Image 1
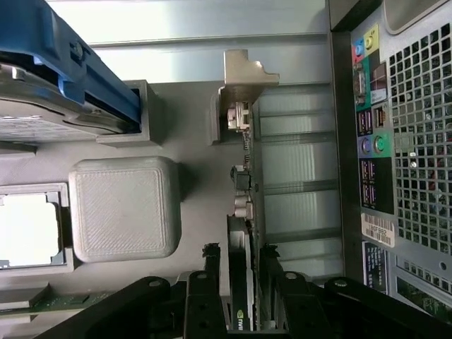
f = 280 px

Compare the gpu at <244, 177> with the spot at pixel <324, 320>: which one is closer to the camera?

The spot at pixel <324, 320>.

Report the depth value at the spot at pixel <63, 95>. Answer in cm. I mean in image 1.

Approximately 9 centimetres.

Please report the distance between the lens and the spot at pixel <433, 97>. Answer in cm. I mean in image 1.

Approximately 14 centimetres.

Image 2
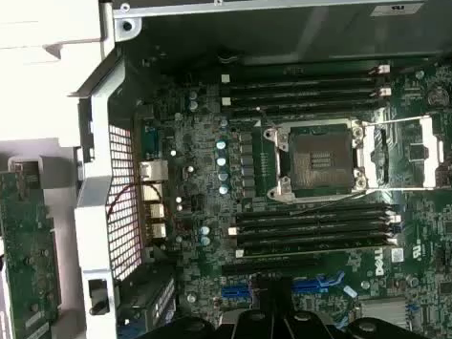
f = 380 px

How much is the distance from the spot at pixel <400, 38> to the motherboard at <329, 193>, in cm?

Approximately 14 centimetres.

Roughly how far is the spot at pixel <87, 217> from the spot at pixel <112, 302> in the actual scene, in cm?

Approximately 5 centimetres.

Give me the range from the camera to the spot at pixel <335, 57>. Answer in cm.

Approximately 34 centimetres.

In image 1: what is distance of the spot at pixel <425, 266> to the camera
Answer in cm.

Approximately 15 centimetres.

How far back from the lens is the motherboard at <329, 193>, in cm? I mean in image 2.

Approximately 35 centimetres.

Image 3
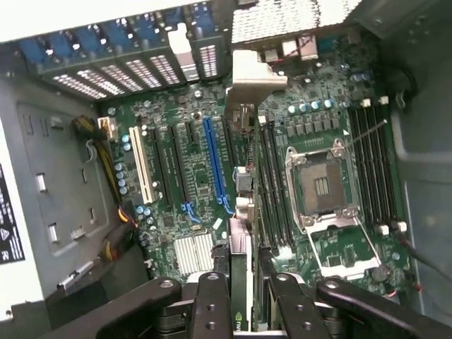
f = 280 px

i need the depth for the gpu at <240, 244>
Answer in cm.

Approximately 14 centimetres.

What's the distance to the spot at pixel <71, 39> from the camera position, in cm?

Approximately 20 centimetres.

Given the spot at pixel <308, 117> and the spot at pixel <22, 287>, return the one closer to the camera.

The spot at pixel <22, 287>.

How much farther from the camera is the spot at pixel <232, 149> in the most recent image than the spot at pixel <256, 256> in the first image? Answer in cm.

18 centimetres.

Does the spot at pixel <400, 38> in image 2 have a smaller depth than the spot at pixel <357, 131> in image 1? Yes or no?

No.

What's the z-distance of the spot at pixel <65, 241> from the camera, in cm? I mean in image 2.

Approximately 37 centimetres.

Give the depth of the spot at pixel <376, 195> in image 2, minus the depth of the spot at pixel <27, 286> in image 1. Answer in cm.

14 centimetres.

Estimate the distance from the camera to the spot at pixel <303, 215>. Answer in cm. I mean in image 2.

Approximately 35 centimetres.

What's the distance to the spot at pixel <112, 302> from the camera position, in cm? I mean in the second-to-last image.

Approximately 21 centimetres.

